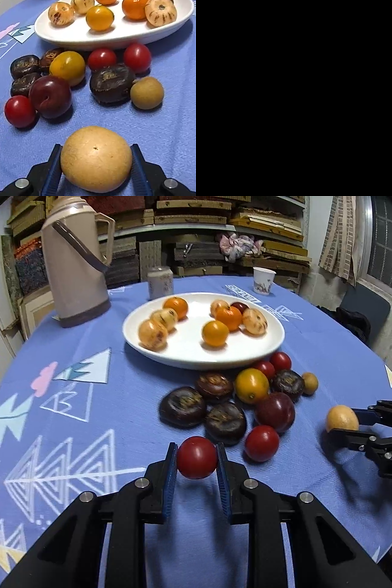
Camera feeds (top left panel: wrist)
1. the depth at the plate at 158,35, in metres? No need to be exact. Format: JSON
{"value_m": 0.18}
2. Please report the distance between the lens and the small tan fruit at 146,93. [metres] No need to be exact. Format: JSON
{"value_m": 0.14}
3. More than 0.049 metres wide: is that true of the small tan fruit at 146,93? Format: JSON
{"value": false}
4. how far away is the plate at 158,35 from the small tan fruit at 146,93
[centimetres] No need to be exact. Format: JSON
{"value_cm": 8}
